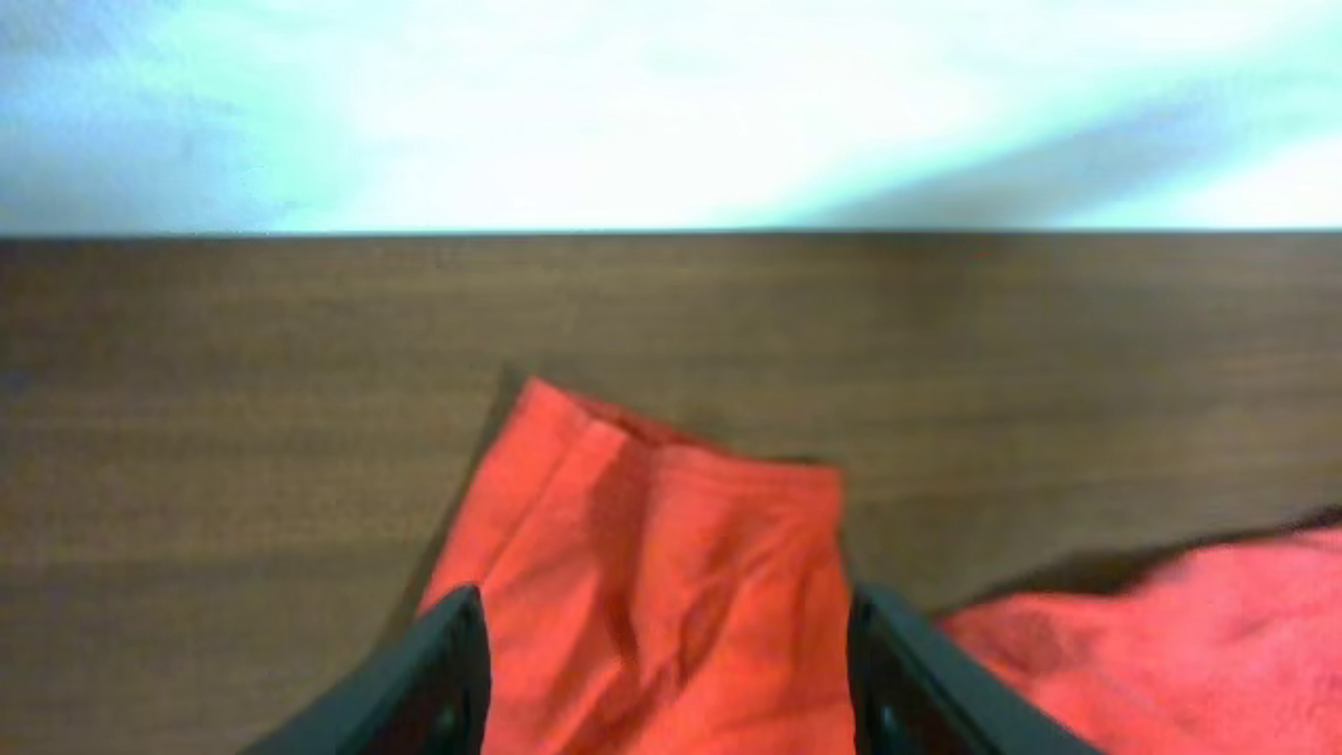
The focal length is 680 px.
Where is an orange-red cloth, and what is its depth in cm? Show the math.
Location: (644, 546)
Endpoints: (437, 567), (841, 567)
Apparent size = 841 − 437 = 404 px
Real size ≈ 18.1 cm
Depth = focal length × real size ÷ apparent size = 680 × 18.1 ÷ 404 = 30.5 cm
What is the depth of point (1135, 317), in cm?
39.0
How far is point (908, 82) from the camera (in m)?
0.27
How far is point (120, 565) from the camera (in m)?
0.27
